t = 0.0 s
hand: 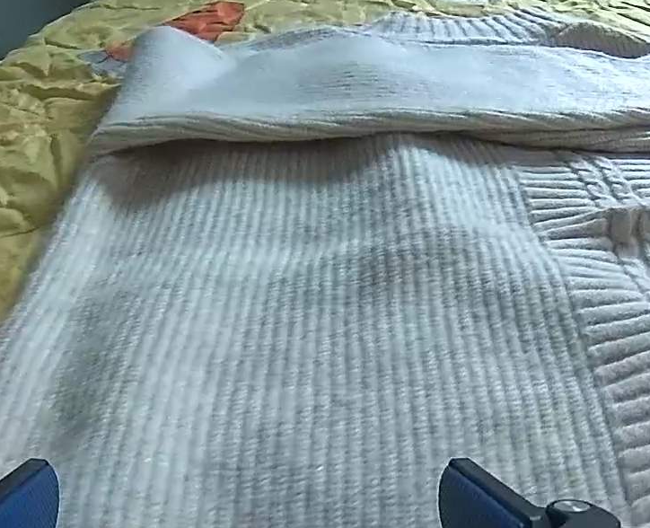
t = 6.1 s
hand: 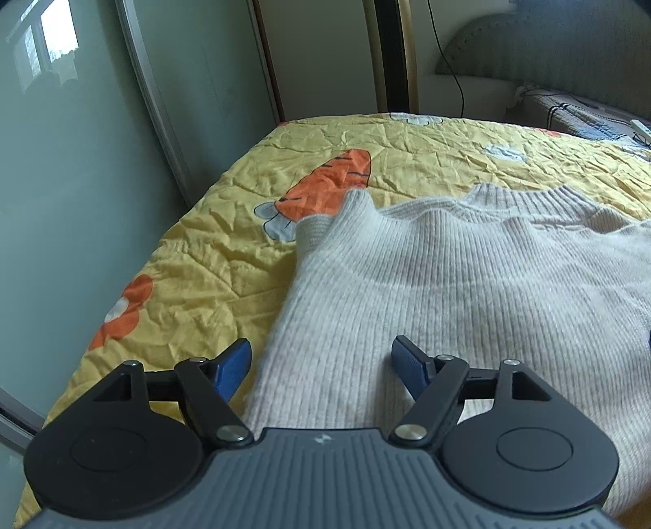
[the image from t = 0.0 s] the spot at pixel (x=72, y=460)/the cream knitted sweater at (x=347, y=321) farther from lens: The cream knitted sweater at (x=347, y=321).
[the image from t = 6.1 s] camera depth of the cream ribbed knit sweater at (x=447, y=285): 0.18 m.
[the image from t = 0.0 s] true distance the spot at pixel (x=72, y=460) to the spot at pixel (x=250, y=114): 0.20 m.
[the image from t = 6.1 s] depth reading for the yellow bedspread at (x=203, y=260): 0.28 m.
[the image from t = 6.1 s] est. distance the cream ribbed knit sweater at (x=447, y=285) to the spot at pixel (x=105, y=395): 0.19 m.
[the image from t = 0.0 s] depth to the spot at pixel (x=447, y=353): 0.21 m.
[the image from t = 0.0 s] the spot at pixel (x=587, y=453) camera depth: 0.17 m.
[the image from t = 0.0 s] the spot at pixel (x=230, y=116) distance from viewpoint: 0.31 m.
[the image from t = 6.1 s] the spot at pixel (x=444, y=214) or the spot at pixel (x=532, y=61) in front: The spot at pixel (x=444, y=214).
